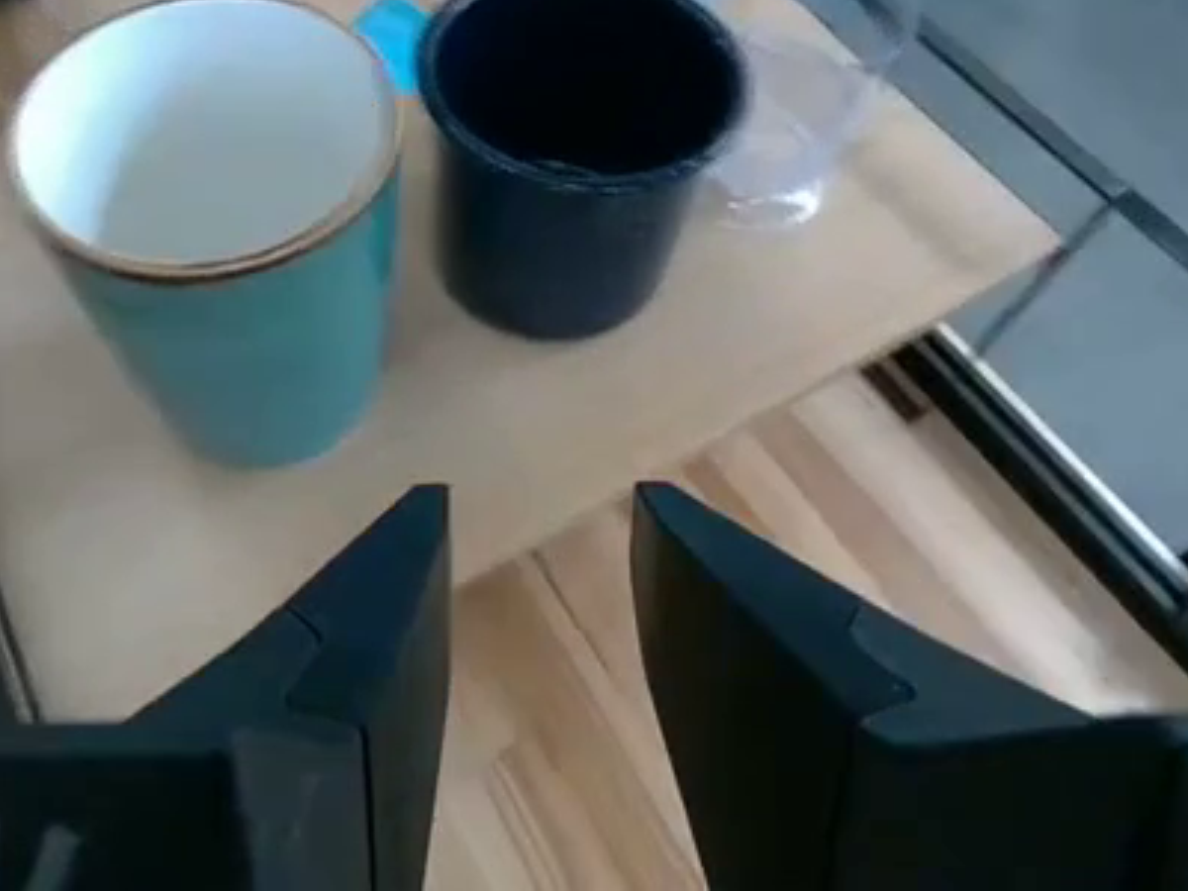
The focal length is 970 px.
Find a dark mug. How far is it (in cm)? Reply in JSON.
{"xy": [583, 105], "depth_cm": 34.6}
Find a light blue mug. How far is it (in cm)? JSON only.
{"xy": [221, 224], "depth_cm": 22.3}
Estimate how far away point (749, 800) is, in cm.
7.3
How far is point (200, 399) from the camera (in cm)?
26.1
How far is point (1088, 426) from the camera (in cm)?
157.8
